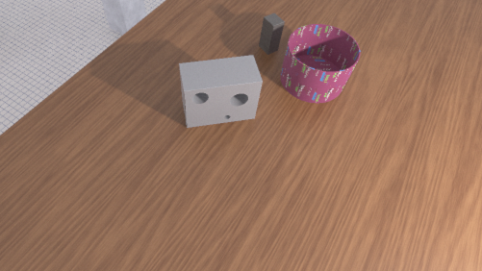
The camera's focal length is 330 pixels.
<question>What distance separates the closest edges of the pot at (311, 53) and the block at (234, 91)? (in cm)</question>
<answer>7.4 cm</answer>
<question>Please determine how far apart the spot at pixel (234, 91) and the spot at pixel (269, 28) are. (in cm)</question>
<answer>20.0 cm</answer>
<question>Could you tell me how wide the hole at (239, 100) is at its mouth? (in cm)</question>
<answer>3.2 cm</answer>
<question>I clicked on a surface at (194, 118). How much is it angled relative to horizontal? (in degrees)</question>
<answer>90°</answer>
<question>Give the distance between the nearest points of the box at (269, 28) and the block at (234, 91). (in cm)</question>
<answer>11.9 cm</answer>
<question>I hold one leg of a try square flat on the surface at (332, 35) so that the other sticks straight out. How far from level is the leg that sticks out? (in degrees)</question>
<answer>0°</answer>
